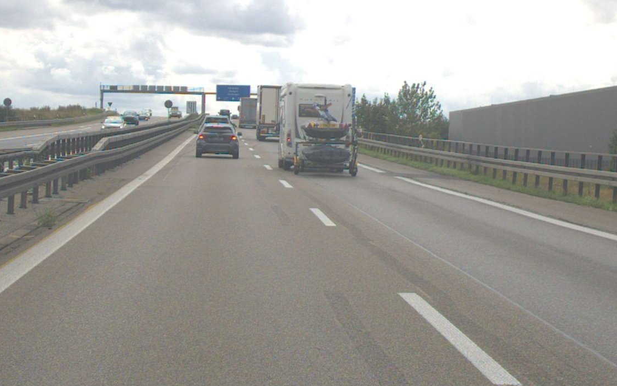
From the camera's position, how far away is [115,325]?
14176 millimetres

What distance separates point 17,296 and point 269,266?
4329 mm

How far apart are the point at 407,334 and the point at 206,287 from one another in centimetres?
415

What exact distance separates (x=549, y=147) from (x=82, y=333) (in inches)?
1602

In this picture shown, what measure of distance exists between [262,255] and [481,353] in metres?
9.14

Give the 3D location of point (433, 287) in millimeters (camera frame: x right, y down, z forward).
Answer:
(1184, 886, 18024)

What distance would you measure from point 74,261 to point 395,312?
593 centimetres

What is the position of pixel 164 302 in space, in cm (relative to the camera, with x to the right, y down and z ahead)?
(-122, 92, 1608)

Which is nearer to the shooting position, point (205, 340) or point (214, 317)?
point (205, 340)

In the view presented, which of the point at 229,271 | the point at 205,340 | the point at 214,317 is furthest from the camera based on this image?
the point at 229,271

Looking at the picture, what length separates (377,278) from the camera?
18661 millimetres

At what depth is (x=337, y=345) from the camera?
1309cm

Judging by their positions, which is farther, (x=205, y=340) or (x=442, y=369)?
(x=205, y=340)

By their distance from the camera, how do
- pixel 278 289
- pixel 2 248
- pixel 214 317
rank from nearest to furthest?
pixel 214 317
pixel 278 289
pixel 2 248

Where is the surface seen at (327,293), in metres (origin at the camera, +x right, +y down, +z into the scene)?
(0.17, 0.89, 17.02)

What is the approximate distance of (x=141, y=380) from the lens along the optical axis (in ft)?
37.0

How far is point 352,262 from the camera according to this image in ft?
68.3

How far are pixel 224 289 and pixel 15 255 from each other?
16.2 feet

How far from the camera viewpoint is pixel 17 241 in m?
23.8

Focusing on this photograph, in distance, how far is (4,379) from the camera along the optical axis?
11.2 meters

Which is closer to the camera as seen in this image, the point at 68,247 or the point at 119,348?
the point at 119,348

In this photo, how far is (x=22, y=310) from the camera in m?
15.2

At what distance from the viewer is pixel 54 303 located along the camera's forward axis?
15.8 meters
